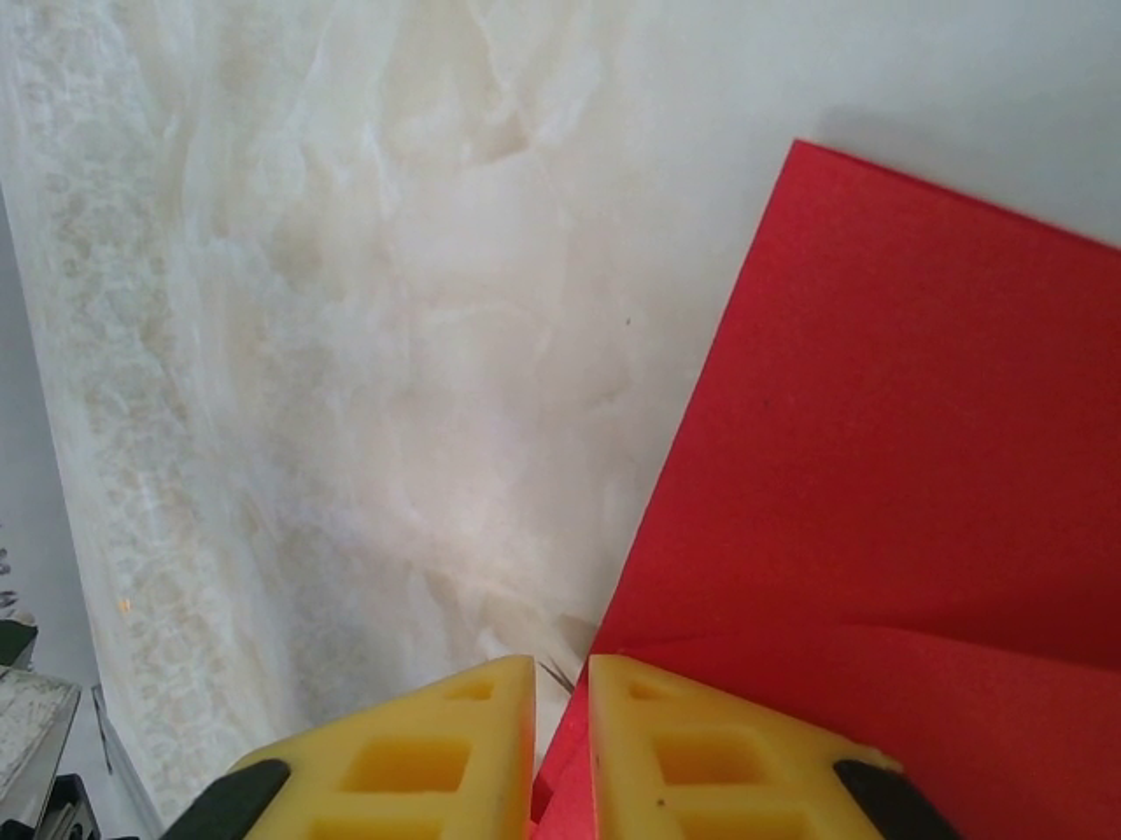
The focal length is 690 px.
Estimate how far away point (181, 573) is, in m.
0.259
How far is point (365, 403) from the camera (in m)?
0.130
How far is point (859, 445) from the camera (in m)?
0.062
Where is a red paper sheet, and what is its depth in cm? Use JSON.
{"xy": [878, 541], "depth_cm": 6.2}
